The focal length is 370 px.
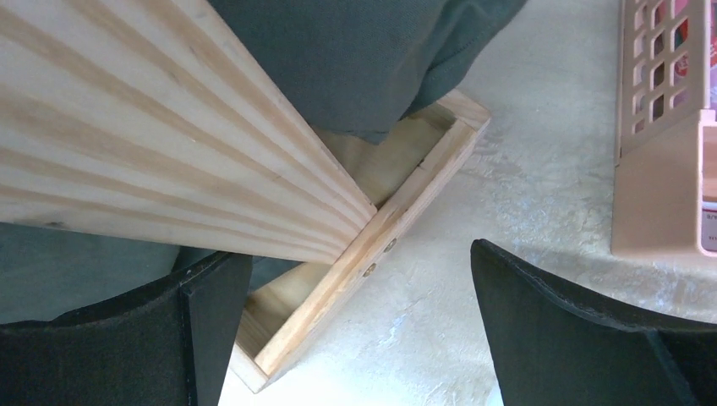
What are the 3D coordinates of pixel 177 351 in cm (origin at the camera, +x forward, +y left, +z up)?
(9.0, 4.6, -3.5)

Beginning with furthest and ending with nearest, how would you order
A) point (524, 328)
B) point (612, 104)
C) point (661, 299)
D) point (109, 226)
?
point (612, 104) → point (661, 299) → point (524, 328) → point (109, 226)

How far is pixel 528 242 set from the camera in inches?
10.41

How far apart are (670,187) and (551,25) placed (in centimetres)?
16.2

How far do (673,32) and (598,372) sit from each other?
0.23 metres

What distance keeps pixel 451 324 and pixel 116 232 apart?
9.27 inches

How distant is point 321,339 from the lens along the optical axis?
0.931 feet

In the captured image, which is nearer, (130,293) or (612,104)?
(130,293)

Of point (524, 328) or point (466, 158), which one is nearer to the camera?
point (524, 328)

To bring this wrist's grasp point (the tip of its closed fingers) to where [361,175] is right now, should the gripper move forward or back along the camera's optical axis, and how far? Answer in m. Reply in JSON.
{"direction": "forward", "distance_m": 0.102}

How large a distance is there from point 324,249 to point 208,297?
9.3cm

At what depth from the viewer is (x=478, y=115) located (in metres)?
0.23

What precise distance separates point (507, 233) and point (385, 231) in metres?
0.10

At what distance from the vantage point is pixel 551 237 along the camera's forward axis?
10.30 inches

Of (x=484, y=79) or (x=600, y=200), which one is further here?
(x=484, y=79)

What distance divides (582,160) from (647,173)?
52 millimetres

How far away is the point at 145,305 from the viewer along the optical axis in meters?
0.08

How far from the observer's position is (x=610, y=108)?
26.7 centimetres

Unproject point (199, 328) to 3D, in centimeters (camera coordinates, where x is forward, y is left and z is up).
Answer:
(10.1, 4.6, -3.3)

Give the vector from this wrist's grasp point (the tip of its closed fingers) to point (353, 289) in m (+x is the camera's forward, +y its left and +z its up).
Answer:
(0.110, 0.007, -0.041)

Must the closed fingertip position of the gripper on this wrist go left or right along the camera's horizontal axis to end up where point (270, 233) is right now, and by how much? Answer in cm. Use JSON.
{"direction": "left", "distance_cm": 3.3}

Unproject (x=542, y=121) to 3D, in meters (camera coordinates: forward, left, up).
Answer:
(0.275, -0.133, 0.066)

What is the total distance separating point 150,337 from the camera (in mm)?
79

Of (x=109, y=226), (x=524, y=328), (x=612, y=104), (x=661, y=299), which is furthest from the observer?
(x=612, y=104)

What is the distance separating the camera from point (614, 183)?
0.26 meters

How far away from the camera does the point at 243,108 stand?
84mm

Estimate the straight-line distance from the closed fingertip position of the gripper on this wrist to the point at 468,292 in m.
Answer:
0.15
